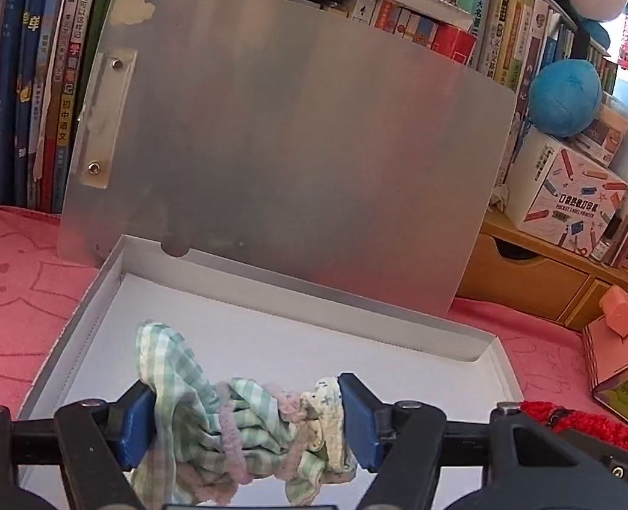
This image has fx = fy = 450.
> What's the depth to point <314, 410>, in inches?
Looks like 5.6 inches.
> What's the depth to point <262, 217>, in inches?
Looks like 13.0 inches.
> What's the depth to point <562, 170>, in inches?
Looks like 15.1 inches.
